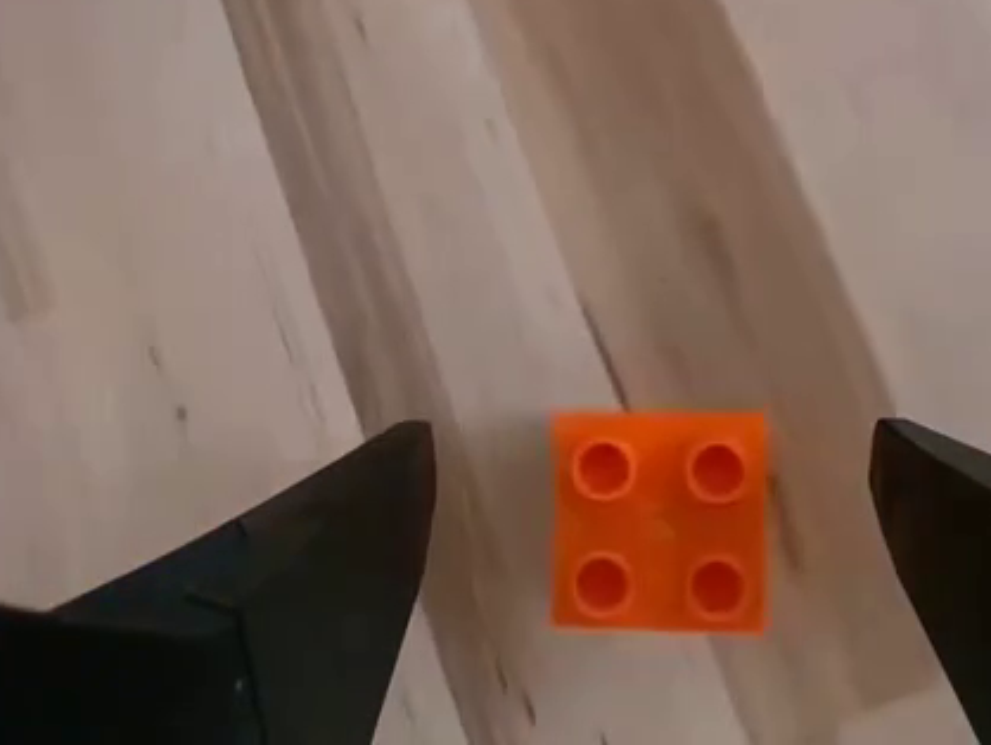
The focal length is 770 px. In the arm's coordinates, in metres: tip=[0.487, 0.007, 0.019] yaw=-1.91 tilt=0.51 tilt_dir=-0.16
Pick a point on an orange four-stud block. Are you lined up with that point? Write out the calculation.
Orange four-stud block: at (662, 520)
Spot straight below the gripper: (662, 448)
Error right in the picture ≈ 0.000 m
Error up in the picture ≈ -0.009 m
Picture right, in the arm's axes = (cos(yaw), sin(yaw)) = (cos(-1.91), sin(-1.91)) = (-0.333, -0.943)
Picture up, in the arm's axes = (-sin(yaw), cos(yaw)) = (0.943, -0.333)
Move = error right × picture right + error up × picture up = 0.000 × (-0.333, -0.943) + (-0.009) × (0.943, -0.333) = (-0.008, 0.003) m
Target = tip + move = (0.487, 0.007) + (-0.008, 0.003) = (0.479, 0.010) m
Length of the move = √((-0.008)² + 0.003²) = 0.009 m
Lined up (within 0.02 m)? 0.009 < 0.02, so yes
